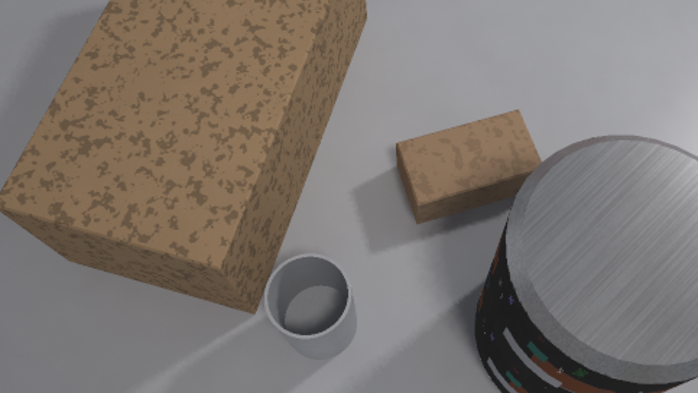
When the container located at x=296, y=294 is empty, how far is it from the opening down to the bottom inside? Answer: About 0.036 m
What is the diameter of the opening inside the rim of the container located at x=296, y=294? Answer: About 0.029 m
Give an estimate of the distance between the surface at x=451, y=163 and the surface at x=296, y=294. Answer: About 0.085 m
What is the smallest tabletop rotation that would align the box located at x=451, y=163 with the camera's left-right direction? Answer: About 15°
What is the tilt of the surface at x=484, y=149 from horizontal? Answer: About 0°
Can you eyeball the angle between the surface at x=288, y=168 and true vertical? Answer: About 0°
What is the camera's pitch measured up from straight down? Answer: About 24°
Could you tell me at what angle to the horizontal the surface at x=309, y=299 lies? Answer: About 0°
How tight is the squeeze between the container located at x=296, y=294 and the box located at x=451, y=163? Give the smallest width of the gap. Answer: About 0.044 m
